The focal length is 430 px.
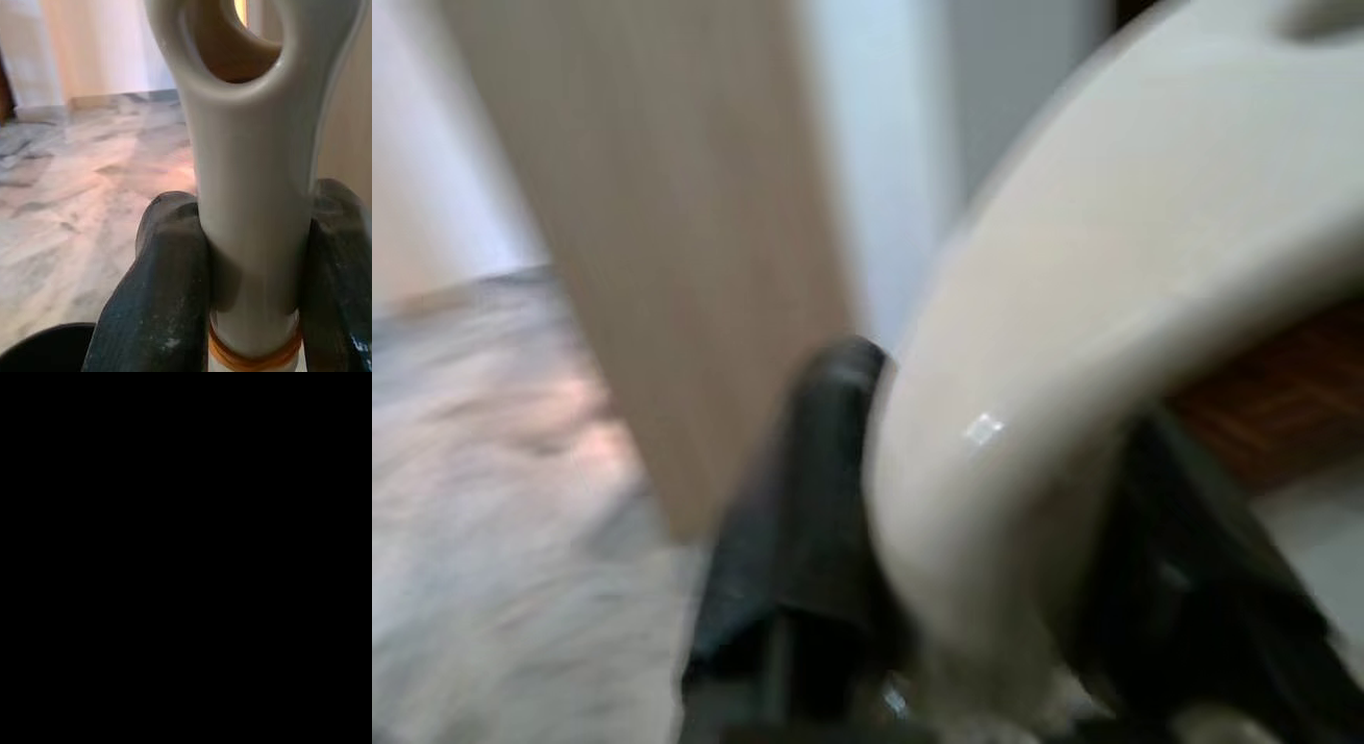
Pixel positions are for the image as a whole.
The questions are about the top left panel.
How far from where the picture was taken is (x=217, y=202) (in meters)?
0.073

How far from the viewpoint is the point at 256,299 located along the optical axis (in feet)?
0.265

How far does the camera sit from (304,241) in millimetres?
76

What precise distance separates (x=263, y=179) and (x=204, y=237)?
0.019m

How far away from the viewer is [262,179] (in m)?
0.066

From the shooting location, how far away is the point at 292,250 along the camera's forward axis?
75 mm

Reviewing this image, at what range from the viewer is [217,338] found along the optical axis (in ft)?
0.297

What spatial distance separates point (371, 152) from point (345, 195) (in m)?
0.982

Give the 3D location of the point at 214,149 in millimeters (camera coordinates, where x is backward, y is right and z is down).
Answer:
(-67, 4, -6)

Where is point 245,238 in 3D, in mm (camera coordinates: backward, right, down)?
(-73, 10, 9)

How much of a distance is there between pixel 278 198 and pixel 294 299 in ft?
0.092

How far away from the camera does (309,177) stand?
0.071 metres

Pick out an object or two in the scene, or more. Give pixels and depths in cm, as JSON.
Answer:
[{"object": "cream broom handle", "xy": [255, 147], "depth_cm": 6.3}]

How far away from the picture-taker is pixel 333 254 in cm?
7.1
